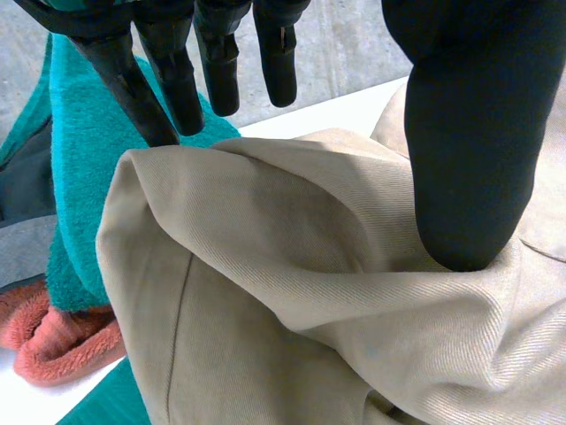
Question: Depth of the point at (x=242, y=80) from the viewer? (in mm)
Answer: 603 mm

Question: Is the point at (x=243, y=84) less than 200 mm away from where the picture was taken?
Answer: Nope

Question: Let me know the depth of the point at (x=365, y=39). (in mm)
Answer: 617 mm

